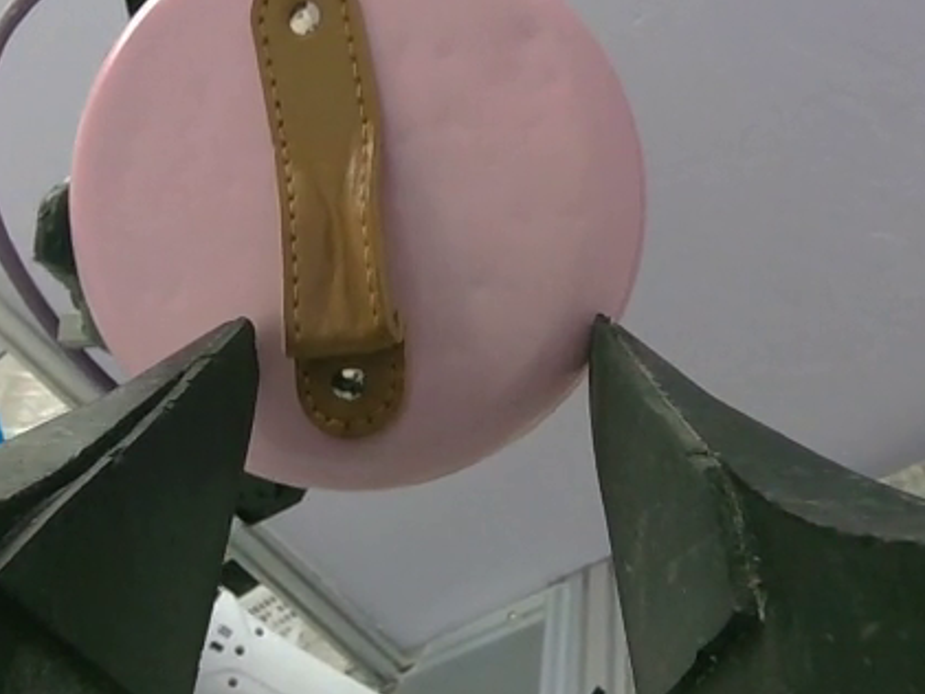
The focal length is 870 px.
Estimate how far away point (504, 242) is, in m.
0.14
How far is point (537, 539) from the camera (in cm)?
84.1
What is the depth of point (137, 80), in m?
0.15
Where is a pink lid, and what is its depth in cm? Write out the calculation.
Position in the image: (357, 262)
Opposite edges: (137, 17), (581, 373)
Size in the image = sqrt((581 - 137)^2 + (373 - 17)^2) = 569 px
Actual size: about 9.8 cm
Distance from the camera = focal length * actual size / size in the image = 870 * 9.8 / 569 = 15.0 cm
